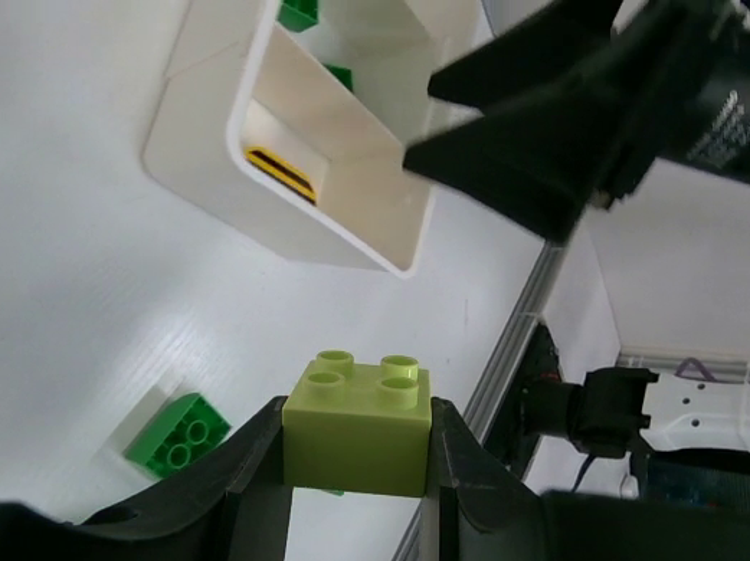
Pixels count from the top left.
**Question:** What's the minimum gripper opening that fits around the pale yellow-green plastic brick? Report lengths in cm.
**Answer:** 3.1 centimetres, roughly.

